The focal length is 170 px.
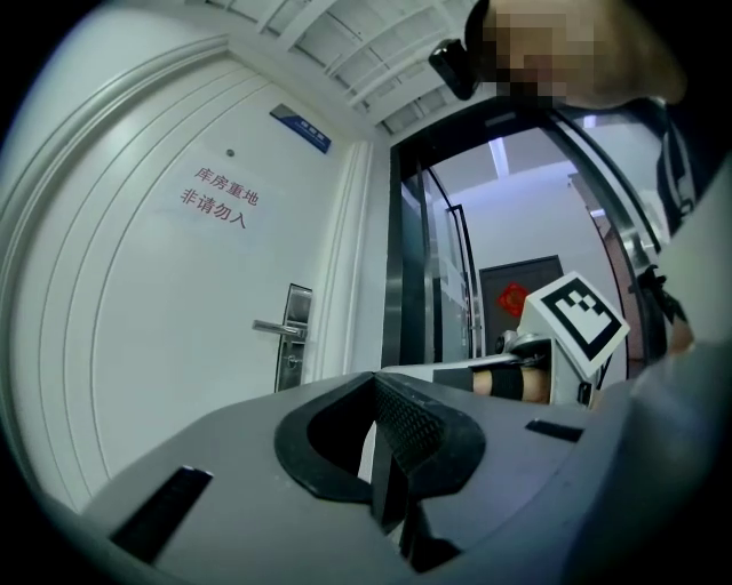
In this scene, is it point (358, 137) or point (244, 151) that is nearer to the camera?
point (244, 151)

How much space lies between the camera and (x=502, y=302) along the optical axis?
2847mm

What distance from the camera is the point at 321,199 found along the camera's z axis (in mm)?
577

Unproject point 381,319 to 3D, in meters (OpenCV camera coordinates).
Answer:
(0.057, 0.111, 0.679)

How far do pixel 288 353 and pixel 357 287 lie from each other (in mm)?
293

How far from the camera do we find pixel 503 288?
113.44 inches

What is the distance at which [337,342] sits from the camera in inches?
19.13

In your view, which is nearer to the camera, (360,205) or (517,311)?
(360,205)

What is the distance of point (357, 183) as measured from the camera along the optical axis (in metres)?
0.679

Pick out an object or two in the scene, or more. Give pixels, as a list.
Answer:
- small blue plate [300, 129]

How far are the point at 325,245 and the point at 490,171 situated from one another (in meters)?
4.978

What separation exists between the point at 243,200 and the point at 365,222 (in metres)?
0.459

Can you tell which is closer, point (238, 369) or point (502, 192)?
point (238, 369)

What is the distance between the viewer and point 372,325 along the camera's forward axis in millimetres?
628

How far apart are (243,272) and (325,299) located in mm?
234

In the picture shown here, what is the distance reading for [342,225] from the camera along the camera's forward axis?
0.589m

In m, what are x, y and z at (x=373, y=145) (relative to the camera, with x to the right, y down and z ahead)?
(0.039, -0.927, 0.902)

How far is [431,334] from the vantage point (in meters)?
0.577
